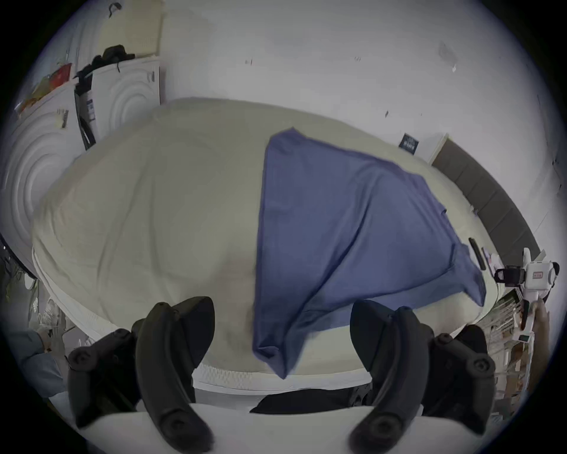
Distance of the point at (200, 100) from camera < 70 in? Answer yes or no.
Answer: yes
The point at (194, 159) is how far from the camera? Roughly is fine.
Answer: ~12 in
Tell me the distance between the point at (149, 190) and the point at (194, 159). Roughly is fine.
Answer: ~5 in
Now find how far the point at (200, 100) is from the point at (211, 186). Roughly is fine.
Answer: ~38 in
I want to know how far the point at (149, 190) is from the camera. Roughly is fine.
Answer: ~9 in
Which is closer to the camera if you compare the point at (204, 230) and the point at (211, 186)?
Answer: the point at (204, 230)
